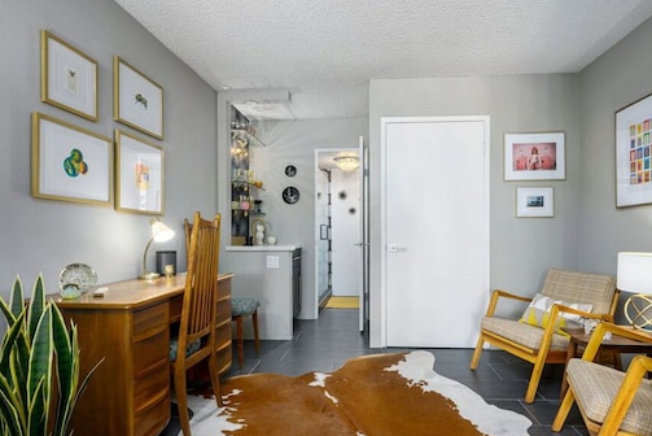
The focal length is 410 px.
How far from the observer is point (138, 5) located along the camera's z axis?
2507 mm

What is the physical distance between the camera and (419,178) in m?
3.78

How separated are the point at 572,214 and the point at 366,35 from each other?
7.88 feet

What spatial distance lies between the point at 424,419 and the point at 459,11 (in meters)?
2.48

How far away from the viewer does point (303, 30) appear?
282cm

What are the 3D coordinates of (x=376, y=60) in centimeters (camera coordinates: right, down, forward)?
(42, -130, 335)

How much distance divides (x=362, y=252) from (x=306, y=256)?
1.08m

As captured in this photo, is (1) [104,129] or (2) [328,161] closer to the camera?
(1) [104,129]

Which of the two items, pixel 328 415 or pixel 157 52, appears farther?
pixel 157 52

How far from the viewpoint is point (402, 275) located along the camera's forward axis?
3.79m

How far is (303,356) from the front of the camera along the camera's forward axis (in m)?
3.57

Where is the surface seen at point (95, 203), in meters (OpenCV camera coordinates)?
(-1.30, -0.09, 2.30)

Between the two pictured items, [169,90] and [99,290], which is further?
[169,90]

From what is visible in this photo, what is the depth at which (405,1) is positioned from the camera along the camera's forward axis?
2.46 metres

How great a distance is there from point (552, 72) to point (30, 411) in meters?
4.18

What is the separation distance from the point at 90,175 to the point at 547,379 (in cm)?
335

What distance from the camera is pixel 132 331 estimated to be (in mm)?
1815

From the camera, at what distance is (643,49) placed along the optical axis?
2.73m

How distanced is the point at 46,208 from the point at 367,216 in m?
2.72

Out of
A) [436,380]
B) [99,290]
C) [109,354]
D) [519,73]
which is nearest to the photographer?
[109,354]

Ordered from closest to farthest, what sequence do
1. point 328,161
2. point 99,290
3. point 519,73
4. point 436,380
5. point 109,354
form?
1. point 109,354
2. point 99,290
3. point 436,380
4. point 519,73
5. point 328,161

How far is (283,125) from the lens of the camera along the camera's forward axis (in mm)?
5173

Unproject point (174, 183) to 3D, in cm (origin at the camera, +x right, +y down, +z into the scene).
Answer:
(-121, -28, 327)
